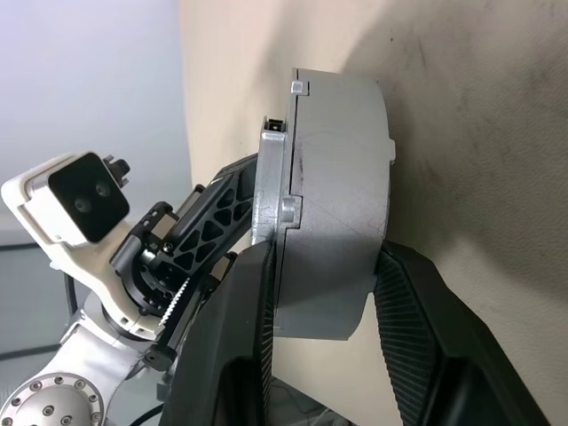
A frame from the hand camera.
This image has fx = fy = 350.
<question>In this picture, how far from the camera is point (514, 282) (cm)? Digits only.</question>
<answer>9.1</answer>
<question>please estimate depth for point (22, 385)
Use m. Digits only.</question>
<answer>0.212</answer>
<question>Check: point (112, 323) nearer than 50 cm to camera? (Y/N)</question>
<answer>Y</answer>
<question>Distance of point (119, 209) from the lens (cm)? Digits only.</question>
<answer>18.6</answer>
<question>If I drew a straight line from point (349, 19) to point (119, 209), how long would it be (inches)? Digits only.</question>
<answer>5.7</answer>
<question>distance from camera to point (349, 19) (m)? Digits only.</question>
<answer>0.146</answer>
